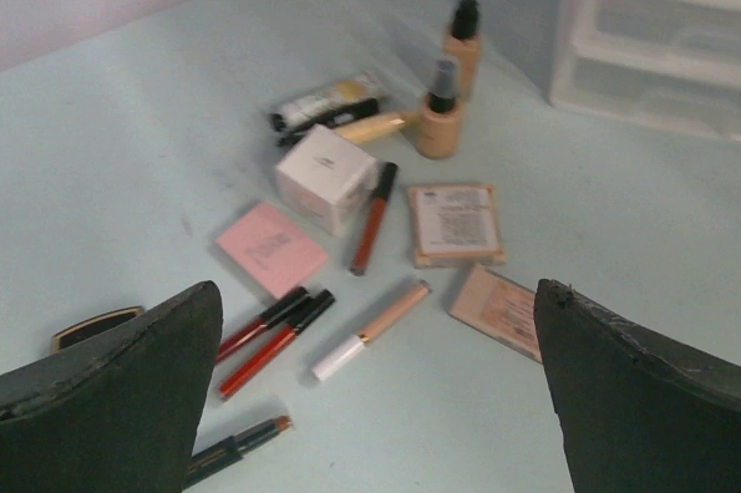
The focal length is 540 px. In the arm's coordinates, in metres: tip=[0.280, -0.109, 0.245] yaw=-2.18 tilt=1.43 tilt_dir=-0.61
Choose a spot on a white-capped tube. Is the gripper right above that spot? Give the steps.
White-capped tube: at (351, 346)
Going straight down, the gripper lands at: (382, 443)
Error right in the image ~ -0.021 m
Error up in the image ~ 0.062 m
Image right, in the arm's axes = (cos(yaw), sin(yaw)) = (cos(-2.18), sin(-2.18)) = (-0.572, -0.820)
Image up, in the arm's axes = (-sin(yaw), cos(yaw)) = (0.820, -0.572)
Move = error right * image right + error up * image up = -0.021 * (-0.572, -0.820) + 0.062 * (0.820, -0.572) = (0.063, -0.018) m
Goal = tip + move = (0.280, -0.109) + (0.063, -0.018) = (0.343, -0.127) m
Length of the move = sqrt(0.063**2 + (-0.018)**2) = 0.066 m
Lined up (within 0.02 m)? 0.066 >= 0.02, so no
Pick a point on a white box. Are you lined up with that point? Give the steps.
White box: at (326, 169)
Going straight down, the gripper lands at: (382, 443)
Error right in the image ~ -0.041 m
Error up in the image ~ 0.187 m
Image right, in the arm's axes = (cos(yaw), sin(yaw)) = (cos(-2.18), sin(-2.18)) = (-0.572, -0.820)
Image up, in the arm's axes = (-sin(yaw), cos(yaw)) = (0.820, -0.572)
Move = error right * image right + error up * image up = -0.041 * (-0.572, -0.820) + 0.187 * (0.820, -0.572) = (0.177, -0.073) m
Goal = tip + move = (0.280, -0.109) + (0.177, -0.073) = (0.457, -0.182) m
Length of the move = sqrt(0.177**2 + (-0.073)**2) = 0.191 m
Lined up (within 0.02 m)? 0.191 >= 0.02, so no
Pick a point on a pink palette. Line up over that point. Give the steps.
Pink palette: at (268, 244)
Going straight down, the gripper lands at: (382, 443)
Error right in the image ~ -0.088 m
Error up in the image ~ 0.143 m
Image right, in the arm's axes = (cos(yaw), sin(yaw)) = (cos(-2.18), sin(-2.18)) = (-0.572, -0.820)
Image up, in the arm's axes = (-sin(yaw), cos(yaw)) = (0.820, -0.572)
Move = error right * image right + error up * image up = -0.088 * (-0.572, -0.820) + 0.143 * (0.820, -0.572) = (0.168, -0.010) m
Goal = tip + move = (0.280, -0.109) + (0.168, -0.010) = (0.448, -0.119) m
Length of the move = sqrt(0.168**2 + (-0.010)**2) = 0.168 m
Lined up already (within 0.02 m)? 0.168 >= 0.02, so no
